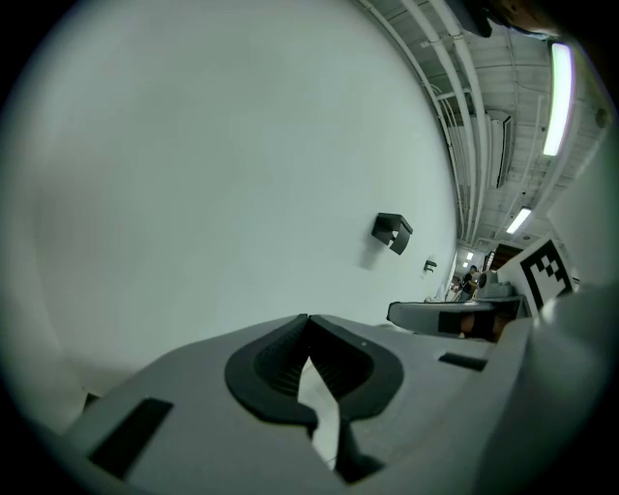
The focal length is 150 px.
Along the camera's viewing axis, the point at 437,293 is 249 centimetres out.
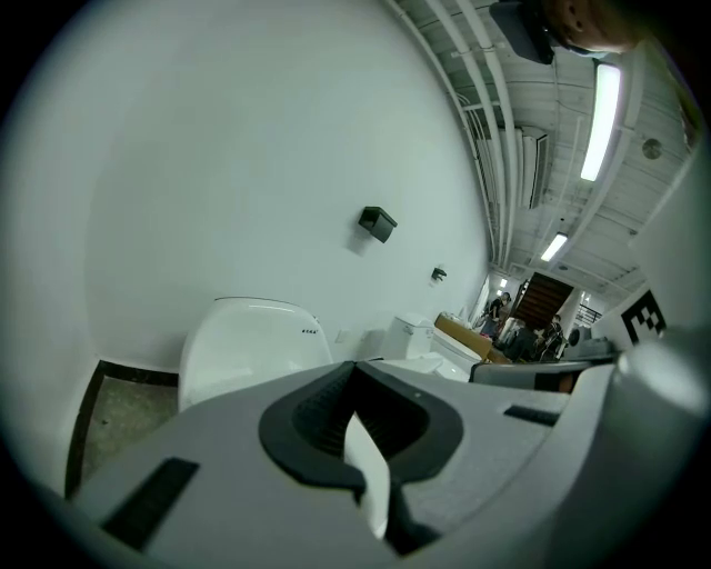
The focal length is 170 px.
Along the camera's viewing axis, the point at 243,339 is 36 centimetres out.
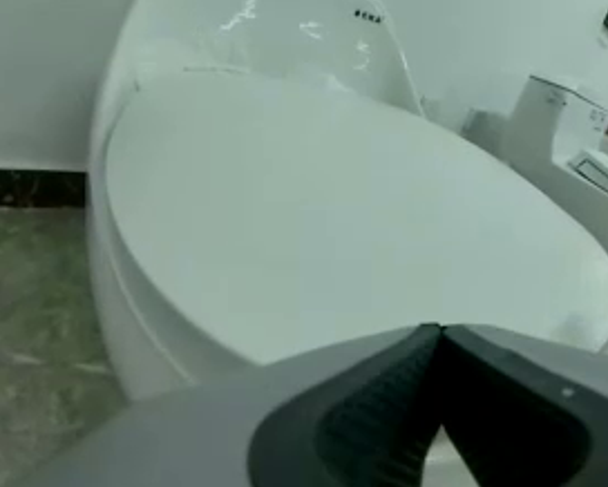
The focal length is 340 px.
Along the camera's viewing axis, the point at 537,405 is 6 centimetres out.
